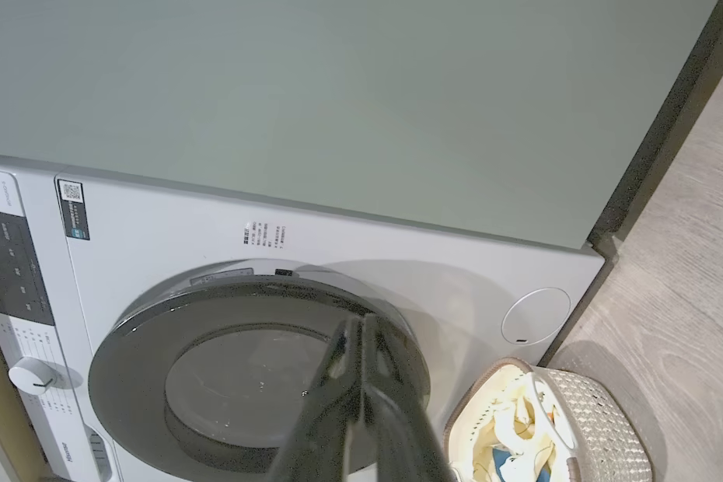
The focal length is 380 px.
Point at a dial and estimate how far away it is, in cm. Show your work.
Pixel: (33, 375)
Opposite edges: (17, 361), (47, 390)
Apparent span = sqrt((47 - 17)^2 + (390 - 361)^2) = 42 px
True span: about 5.3 cm
Depth = focal length * true span / apparent span = 380 * 5.3 / 42 = 48.0 cm
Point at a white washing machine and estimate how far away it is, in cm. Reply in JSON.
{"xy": [171, 290], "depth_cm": 45.4}
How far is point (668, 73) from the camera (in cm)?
39.3
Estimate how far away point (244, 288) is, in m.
0.41
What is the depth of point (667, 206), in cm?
47.5
